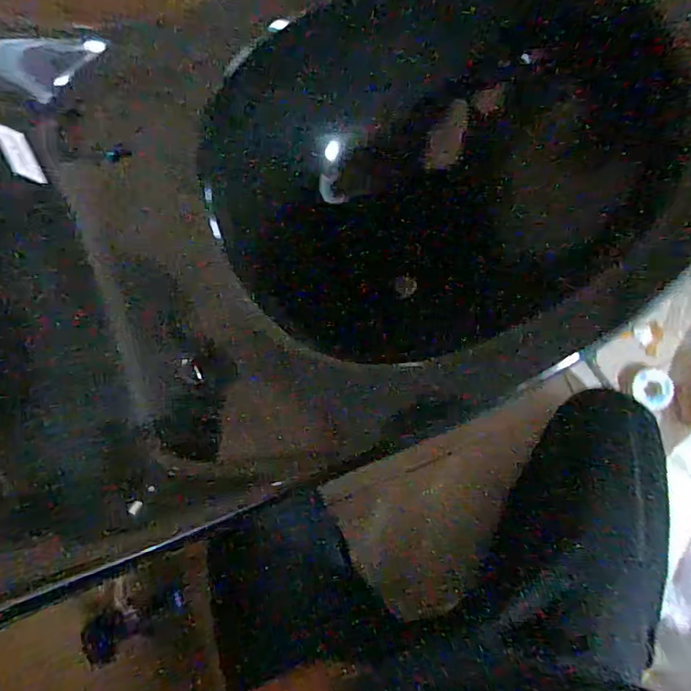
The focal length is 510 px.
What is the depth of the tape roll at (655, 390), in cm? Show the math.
Opposite edges: (653, 368), (653, 412)
Real size ≈ 5.9 cm
Size in pixels = 412 - 368 = 44 px
Distance = focal length × real size / size in pixels = 510 × 5.9 / 44 = 68.4 cm
